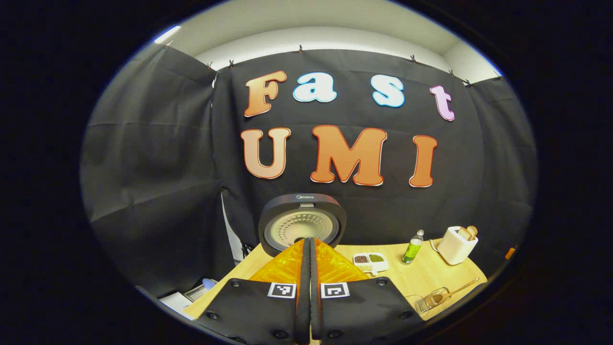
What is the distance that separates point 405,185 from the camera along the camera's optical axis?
0.683 m

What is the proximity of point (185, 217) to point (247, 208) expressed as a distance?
46.7cm

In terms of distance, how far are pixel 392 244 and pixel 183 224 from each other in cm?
121.7

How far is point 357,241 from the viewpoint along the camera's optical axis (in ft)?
2.512

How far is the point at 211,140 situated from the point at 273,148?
1.623ft

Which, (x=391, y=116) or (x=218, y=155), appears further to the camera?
(x=218, y=155)

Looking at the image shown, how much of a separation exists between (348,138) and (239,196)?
2.679 feet

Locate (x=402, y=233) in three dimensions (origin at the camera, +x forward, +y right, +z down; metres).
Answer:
(0.705, 0.556, 0.388)

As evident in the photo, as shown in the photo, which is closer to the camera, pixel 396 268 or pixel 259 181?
pixel 396 268

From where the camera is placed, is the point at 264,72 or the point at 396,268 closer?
the point at 396,268

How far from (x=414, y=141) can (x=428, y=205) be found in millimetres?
418

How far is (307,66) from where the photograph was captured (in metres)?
0.727

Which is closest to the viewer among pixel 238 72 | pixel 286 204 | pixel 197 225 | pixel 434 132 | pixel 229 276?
pixel 286 204

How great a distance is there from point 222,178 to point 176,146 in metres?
0.416

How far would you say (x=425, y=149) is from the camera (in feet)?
2.078

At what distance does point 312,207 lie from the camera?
314 mm

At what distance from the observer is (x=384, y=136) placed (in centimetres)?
68.0

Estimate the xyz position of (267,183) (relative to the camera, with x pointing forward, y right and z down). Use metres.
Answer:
(0.871, -0.225, 0.059)

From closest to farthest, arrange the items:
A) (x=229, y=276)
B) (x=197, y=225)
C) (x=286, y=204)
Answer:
(x=286, y=204), (x=229, y=276), (x=197, y=225)

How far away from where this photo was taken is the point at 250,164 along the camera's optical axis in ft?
2.879

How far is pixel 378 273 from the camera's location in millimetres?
468

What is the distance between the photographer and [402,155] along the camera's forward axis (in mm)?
672

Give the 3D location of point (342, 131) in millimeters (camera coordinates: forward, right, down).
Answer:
(722, 180, -249)
